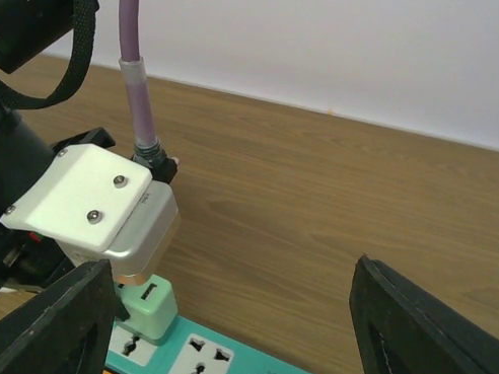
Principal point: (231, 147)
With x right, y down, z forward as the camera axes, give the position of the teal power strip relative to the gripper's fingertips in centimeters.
[-5.3, 10.9, 15.9]
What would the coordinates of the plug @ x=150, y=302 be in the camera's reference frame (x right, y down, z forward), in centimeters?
[-5.0, 9.6, 24.4]
